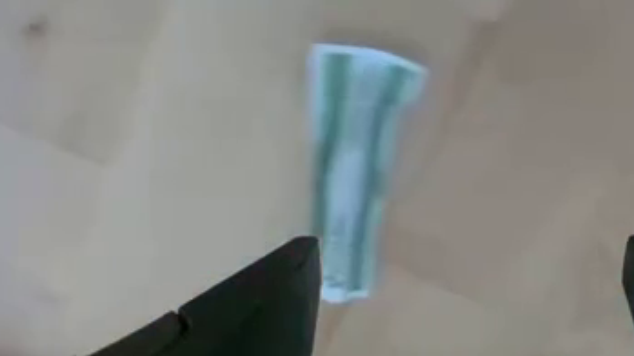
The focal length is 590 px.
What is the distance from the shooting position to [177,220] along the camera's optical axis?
8.20 inches

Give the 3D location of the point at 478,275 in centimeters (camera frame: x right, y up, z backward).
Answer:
(5.7, -3.4, -20.2)

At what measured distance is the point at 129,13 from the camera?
18.0 centimetres

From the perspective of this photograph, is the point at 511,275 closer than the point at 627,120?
No

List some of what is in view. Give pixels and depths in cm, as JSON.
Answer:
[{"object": "green-striped strip", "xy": [353, 166], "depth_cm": 18.7}]

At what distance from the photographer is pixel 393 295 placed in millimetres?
210

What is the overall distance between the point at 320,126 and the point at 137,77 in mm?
57

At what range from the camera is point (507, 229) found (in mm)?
193

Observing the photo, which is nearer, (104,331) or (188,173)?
(188,173)

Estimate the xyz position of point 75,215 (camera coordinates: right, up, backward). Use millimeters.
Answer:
(-79, -12, -212)

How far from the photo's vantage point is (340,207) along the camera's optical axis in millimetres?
193

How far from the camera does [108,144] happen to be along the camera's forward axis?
199mm

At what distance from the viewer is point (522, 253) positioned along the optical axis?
7.73 inches

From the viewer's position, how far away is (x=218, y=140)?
194mm

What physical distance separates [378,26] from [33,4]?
10.0 cm

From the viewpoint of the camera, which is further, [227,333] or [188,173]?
[188,173]

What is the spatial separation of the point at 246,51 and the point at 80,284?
106 mm

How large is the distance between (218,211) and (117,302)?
0.055 meters
